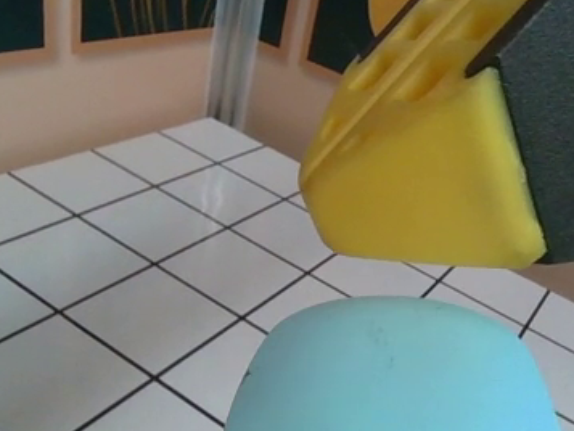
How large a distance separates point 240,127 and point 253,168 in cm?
16.0

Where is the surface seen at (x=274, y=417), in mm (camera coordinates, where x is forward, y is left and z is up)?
(70, 1, -23)

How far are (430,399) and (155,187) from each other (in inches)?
25.67

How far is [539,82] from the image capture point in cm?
9.4

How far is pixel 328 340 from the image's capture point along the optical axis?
8.2 centimetres

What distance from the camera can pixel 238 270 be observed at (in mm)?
598

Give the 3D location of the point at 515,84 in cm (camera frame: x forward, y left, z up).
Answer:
(9.3, -3.4, 2.0)

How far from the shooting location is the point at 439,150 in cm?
9.8

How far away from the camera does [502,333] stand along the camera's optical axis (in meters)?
0.083

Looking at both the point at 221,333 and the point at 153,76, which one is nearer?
the point at 221,333

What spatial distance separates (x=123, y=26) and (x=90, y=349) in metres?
0.401

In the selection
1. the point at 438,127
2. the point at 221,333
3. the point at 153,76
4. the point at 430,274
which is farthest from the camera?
the point at 153,76

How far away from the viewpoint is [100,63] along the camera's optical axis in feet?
2.408

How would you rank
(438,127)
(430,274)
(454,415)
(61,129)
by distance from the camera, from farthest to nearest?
(61,129) → (430,274) → (438,127) → (454,415)

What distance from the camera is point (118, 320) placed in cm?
51.0

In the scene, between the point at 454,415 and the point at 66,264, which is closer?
the point at 454,415

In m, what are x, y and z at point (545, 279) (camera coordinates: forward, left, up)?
(0.740, -0.315, -0.076)

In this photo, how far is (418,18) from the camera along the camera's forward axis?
12.8 cm

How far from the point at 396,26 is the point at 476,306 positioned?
1.749 feet

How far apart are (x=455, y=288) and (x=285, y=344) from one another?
58.8 centimetres

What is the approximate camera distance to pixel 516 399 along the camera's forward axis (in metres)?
0.071

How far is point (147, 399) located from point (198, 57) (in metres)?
0.532
